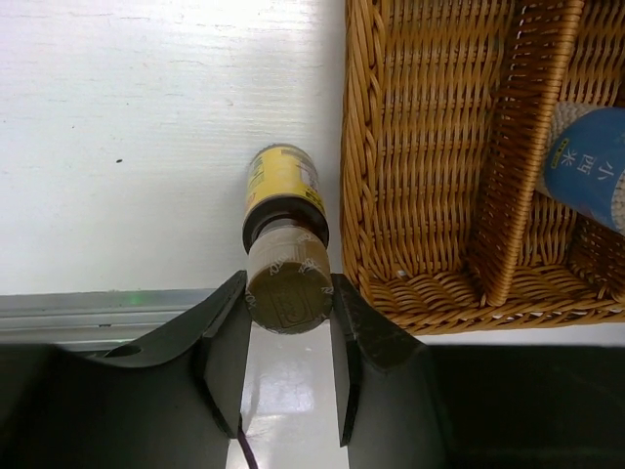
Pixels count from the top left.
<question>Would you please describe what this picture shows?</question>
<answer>A dark gripper is at a small bottle with a yellow label on a white surface, beside a brown wicker basket that holds a blue-labelled container.</answer>
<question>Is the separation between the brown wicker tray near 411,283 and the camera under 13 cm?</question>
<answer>no</answer>
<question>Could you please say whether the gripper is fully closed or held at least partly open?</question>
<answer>The gripper is partly open, with a gap between its two fingers.</answer>
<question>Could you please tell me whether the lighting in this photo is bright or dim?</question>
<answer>Fairly bright</answer>
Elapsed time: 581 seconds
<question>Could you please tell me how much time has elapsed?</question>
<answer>The elapsed time is 581 seconds.</answer>
